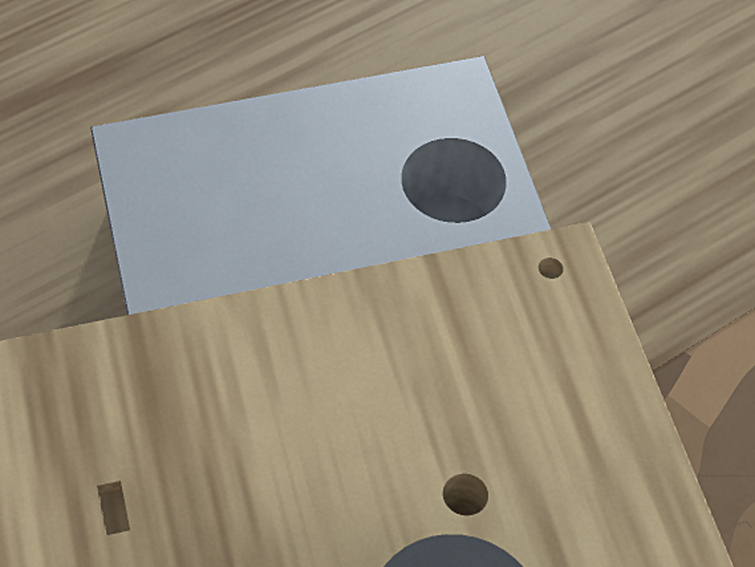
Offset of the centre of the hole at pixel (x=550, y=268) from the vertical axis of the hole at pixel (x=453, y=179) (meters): 0.05
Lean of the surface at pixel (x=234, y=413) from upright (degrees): 90
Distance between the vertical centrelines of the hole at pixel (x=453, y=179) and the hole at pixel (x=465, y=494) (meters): 0.11
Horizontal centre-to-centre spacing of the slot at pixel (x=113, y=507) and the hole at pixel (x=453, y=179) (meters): 0.14
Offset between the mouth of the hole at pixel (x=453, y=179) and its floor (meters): 0.03
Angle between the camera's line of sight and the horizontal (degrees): 57
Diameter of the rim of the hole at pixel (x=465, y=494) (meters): 0.01
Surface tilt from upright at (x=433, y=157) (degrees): 0
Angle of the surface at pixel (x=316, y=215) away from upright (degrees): 90
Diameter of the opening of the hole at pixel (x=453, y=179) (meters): 0.03
